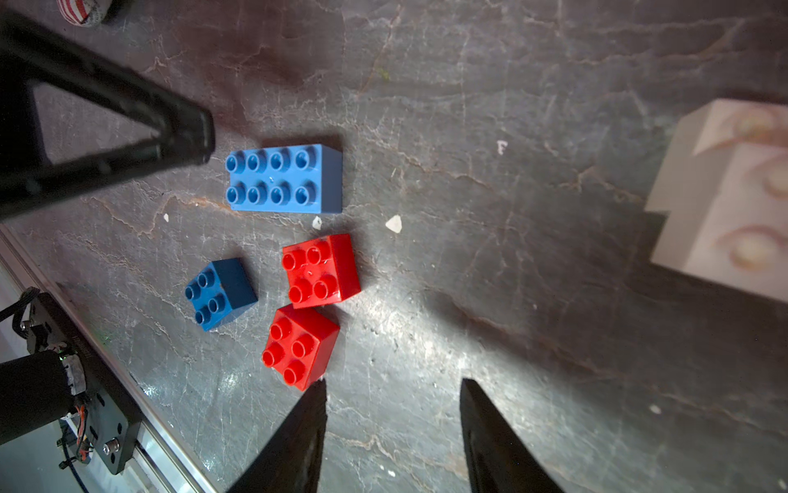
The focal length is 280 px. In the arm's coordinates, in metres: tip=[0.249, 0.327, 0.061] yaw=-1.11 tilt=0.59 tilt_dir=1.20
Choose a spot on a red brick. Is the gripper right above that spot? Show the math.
Red brick: pixel (301, 345)
Spot straight below the gripper: (430, 345)
Gap right in the image ≈ -0.061 m
Gap up in the image ≈ -0.001 m
Image right, in the arm's axes = (cos(yaw), sin(yaw)) = (cos(-1.11), sin(-1.11)) = (0.445, -0.896)
Image up, in the arm's axes = (-sin(yaw), cos(yaw)) = (0.896, 0.445)
Move = gap right × image right + gap up × image up = -0.061 × (0.445, -0.896) + (-0.001) × (0.896, 0.445) = (-0.028, 0.054) m
Target = tip + move = (0.249, 0.327) + (-0.028, 0.054) = (0.221, 0.381) m
Distance to move = √((-0.028)² + 0.054²) = 0.061 m
Lined up (within 0.02 m)? 0.061 ≥ 0.02, so no
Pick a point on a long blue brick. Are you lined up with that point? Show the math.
Long blue brick: pixel (284, 180)
Spot straight below the gripper: (430, 345)
Gap right in the image ≈ -0.073 m
Gap up in the image ≈ 0.078 m
Image right, in the arm's axes = (cos(yaw), sin(yaw)) = (cos(-1.11), sin(-1.11)) = (0.445, -0.896)
Image up, in the arm's axes = (-sin(yaw), cos(yaw)) = (0.896, 0.445)
Move = gap right × image right + gap up × image up = -0.073 × (0.445, -0.896) + 0.078 × (0.896, 0.445) = (0.037, 0.100) m
Target = tip + move = (0.249, 0.327) + (0.037, 0.100) = (0.286, 0.427) m
Distance to move = √(0.037² + 0.100²) = 0.107 m
Lined up (within 0.02 m)? 0.107 ≥ 0.02, so no
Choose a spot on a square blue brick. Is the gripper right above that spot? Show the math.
Square blue brick: pixel (221, 294)
Spot straight below the gripper: (430, 345)
Gap right in the image ≈ -0.126 m
Gap up in the image ≈ 0.017 m
Image right, in the arm's axes = (cos(yaw), sin(yaw)) = (cos(-1.11), sin(-1.11)) = (0.445, -0.896)
Image up, in the arm's axes = (-sin(yaw), cos(yaw)) = (0.896, 0.445)
Move = gap right × image right + gap up × image up = -0.126 × (0.445, -0.896) + 0.017 × (0.896, 0.445) = (-0.041, 0.120) m
Target = tip + move = (0.249, 0.327) + (-0.041, 0.120) = (0.208, 0.447) m
Distance to move = √((-0.041)² + 0.120²) = 0.127 m
Lined up (within 0.02 m)? 0.127 ≥ 0.02, so no
